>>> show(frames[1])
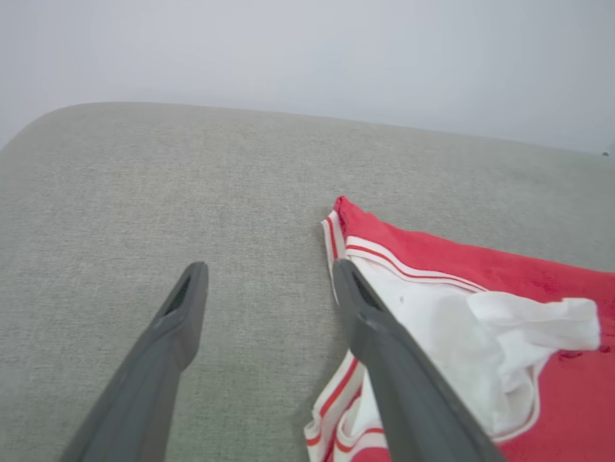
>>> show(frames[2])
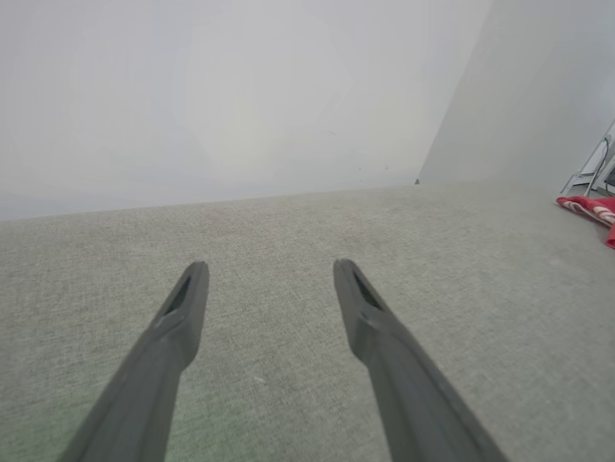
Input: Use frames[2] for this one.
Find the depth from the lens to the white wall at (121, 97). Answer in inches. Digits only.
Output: 12.3
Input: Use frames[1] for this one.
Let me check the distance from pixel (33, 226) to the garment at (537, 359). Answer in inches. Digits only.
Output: 14.4
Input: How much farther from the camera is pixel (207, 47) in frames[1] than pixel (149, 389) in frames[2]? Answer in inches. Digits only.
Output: 15.1
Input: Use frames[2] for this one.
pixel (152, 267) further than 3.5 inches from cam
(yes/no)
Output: yes
